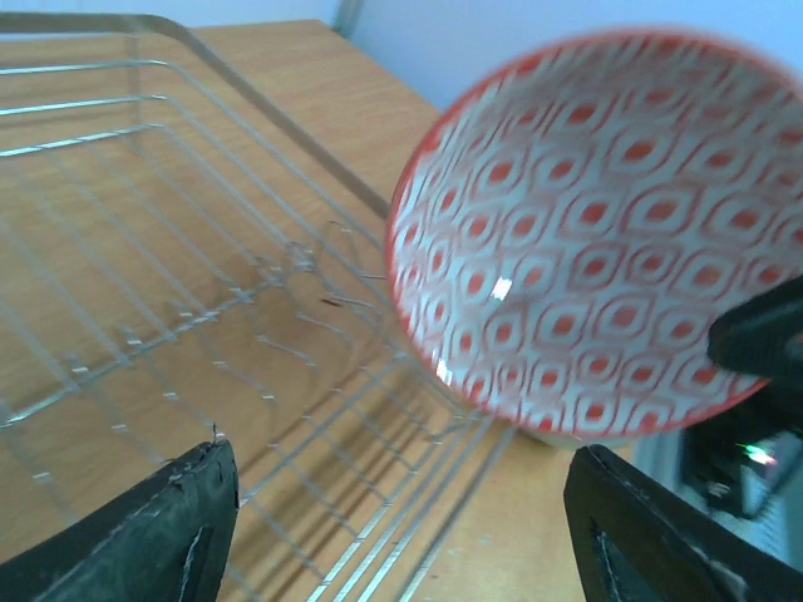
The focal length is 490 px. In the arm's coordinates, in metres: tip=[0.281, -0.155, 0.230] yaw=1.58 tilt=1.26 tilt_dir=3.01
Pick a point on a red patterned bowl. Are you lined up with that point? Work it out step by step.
Red patterned bowl: pixel (604, 197)
Where the gripper would land if lowered vertically: below the picture
Offset right in the picture ~ 0.064 m
Offset up in the picture ~ 0.100 m
Picture right, in the arm's axes = (cos(yaw), sin(yaw)) = (cos(1.58), sin(1.58)) = (-0.009, 1.000)
Picture up, in the arm's axes = (-sin(yaw), cos(yaw)) = (-1.000, -0.009)
Move = offset right * picture right + offset up * picture up = 0.064 * (-0.009, 1.000) + 0.100 * (-1.000, -0.009) = (-0.101, 0.063) m
New position = tip + move = (0.281, -0.155) + (-0.101, 0.063) = (0.180, -0.092) m
Length of the move = sqrt((-0.101)**2 + 0.063**2) = 0.119 m
Lined up (within 0.02 m)? 0.119 >= 0.02, so no
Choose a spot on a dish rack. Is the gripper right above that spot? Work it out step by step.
Dish rack: pixel (193, 295)
Where the gripper would land if lowered vertically: below the picture
Offset right in the picture ~ -0.079 m
Offset up in the picture ~ 0.215 m
Picture right, in the arm's axes = (cos(yaw), sin(yaw)) = (cos(1.58), sin(1.58)) = (-0.009, 1.000)
Picture up, in the arm's axes = (-sin(yaw), cos(yaw)) = (-1.000, -0.009)
Move = offset right * picture right + offset up * picture up = -0.079 * (-0.009, 1.000) + 0.215 * (-1.000, -0.009) = (-0.214, -0.081) m
New position = tip + move = (0.281, -0.155) + (-0.214, -0.081) = (0.067, -0.236) m
Length of the move = sqrt((-0.214)**2 + (-0.081)**2) = 0.229 m
Lined up (within 0.02 m)? 0.229 >= 0.02, so no
